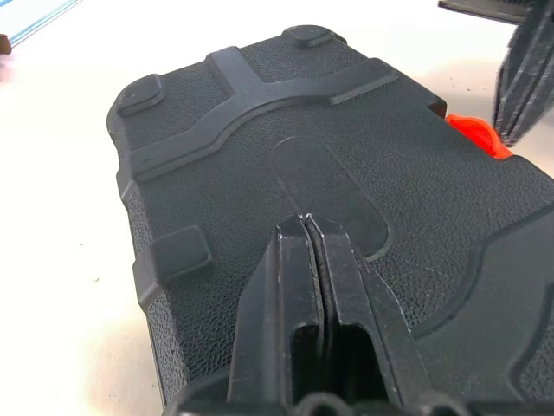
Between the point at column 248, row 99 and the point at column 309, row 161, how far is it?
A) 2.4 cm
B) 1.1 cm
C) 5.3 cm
C
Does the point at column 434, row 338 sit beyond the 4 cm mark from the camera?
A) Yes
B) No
A
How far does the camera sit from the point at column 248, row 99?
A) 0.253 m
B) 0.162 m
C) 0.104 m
B
